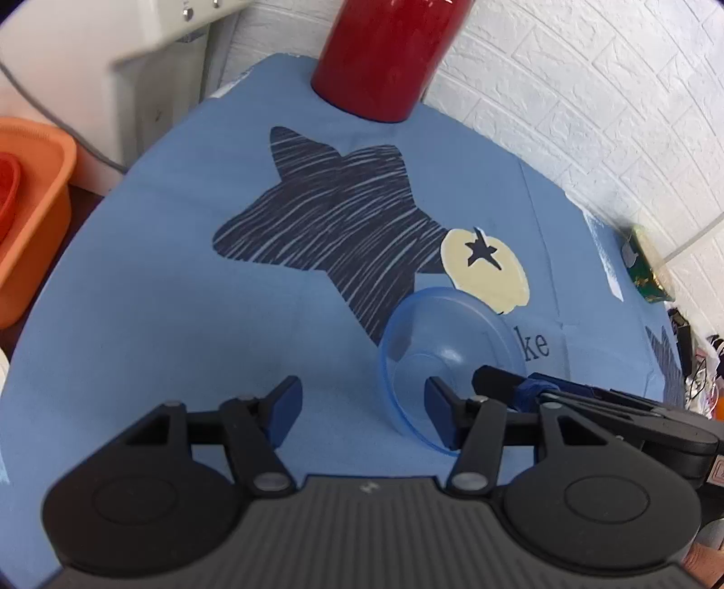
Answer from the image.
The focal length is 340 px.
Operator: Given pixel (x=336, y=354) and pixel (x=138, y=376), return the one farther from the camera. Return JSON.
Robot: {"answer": "pixel (x=336, y=354)"}
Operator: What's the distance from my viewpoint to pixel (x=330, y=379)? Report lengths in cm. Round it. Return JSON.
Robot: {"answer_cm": 19}
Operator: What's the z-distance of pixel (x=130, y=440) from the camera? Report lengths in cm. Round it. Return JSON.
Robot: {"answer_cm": 7}
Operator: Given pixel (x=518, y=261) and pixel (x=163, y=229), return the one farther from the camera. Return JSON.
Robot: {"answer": "pixel (x=518, y=261)"}
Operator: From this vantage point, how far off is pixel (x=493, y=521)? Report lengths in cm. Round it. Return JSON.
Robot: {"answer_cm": 5}
